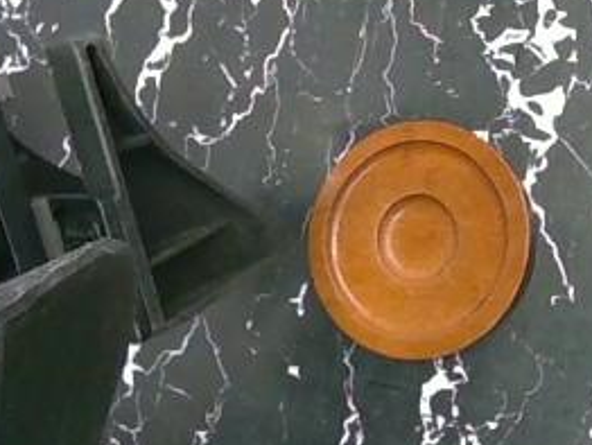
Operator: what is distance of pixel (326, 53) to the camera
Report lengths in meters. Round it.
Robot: Pixel (326, 53) sits about 0.45 m away.
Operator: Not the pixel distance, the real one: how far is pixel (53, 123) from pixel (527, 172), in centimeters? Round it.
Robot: That's roughly 28 cm.
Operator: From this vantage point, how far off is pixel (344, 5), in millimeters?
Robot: About 451 mm from the camera.
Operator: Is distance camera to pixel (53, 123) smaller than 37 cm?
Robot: No
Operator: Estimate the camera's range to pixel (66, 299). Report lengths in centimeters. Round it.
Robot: Approximately 13 cm.
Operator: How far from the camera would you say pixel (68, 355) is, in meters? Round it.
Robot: Depth: 0.13 m.
